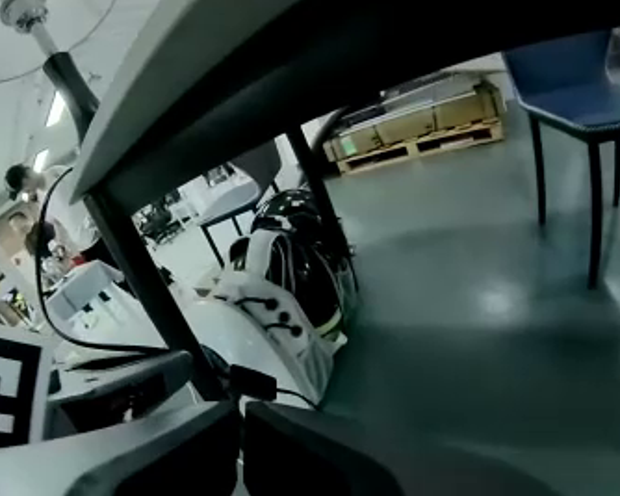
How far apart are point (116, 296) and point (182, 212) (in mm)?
3497

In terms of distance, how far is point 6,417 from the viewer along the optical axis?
0.063 metres

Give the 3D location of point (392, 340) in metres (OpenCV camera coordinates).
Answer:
(0.249, 0.267, 0.816)

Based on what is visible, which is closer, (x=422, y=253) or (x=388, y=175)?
(x=422, y=253)

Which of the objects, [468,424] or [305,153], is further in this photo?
[305,153]

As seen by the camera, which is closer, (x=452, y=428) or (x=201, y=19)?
(x=201, y=19)

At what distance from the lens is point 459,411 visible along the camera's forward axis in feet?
1.878

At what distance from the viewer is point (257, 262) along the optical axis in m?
0.682

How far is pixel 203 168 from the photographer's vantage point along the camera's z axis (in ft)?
0.625

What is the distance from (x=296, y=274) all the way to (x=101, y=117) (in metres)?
0.671

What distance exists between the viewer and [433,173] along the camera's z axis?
1.643 metres

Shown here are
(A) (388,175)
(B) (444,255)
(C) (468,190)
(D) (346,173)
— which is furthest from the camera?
(D) (346,173)

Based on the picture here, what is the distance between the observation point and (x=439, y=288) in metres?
0.916

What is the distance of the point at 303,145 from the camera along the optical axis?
721mm

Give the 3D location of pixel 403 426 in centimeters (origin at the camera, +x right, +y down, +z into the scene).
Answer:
(23.5, 40.2, 59.1)

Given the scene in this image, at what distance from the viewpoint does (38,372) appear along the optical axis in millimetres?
83

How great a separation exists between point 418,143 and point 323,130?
2.344 feet

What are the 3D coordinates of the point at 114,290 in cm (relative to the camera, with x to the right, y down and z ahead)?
(-147.2, 31.5, 177.7)

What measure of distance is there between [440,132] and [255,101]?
6.641 ft

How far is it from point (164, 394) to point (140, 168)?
0.196 meters

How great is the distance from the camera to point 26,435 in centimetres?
6.8

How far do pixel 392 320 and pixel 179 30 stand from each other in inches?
35.85

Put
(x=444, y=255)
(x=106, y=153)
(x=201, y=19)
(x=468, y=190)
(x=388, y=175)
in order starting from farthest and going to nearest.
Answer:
(x=388, y=175), (x=468, y=190), (x=444, y=255), (x=106, y=153), (x=201, y=19)
